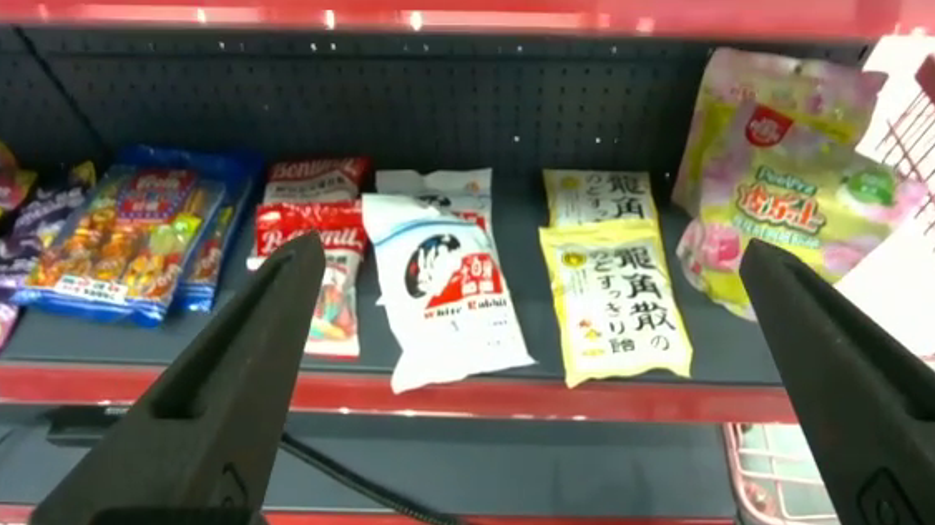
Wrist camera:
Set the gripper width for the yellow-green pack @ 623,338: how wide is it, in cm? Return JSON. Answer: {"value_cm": 10.3}
